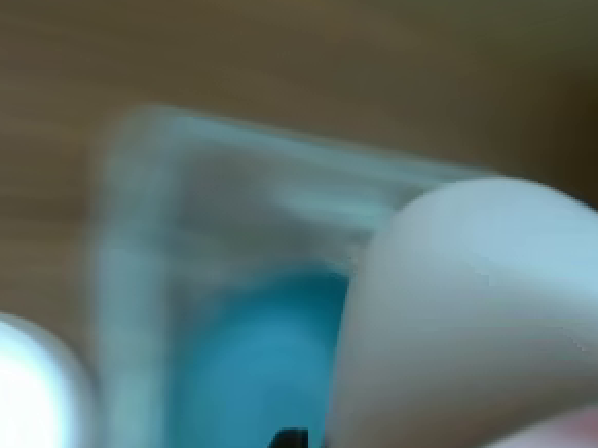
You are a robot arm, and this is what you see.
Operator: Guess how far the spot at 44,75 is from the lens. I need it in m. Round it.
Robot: approx. 0.43 m
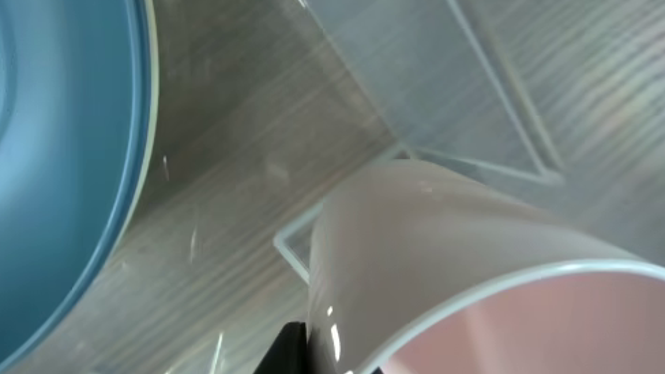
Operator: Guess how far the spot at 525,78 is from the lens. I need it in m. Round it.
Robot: approx. 0.19 m
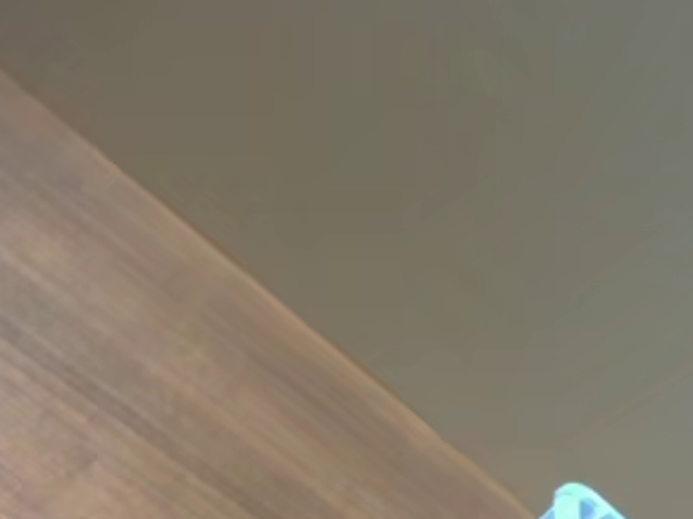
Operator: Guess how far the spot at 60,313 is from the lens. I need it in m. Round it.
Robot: approx. 0.47 m
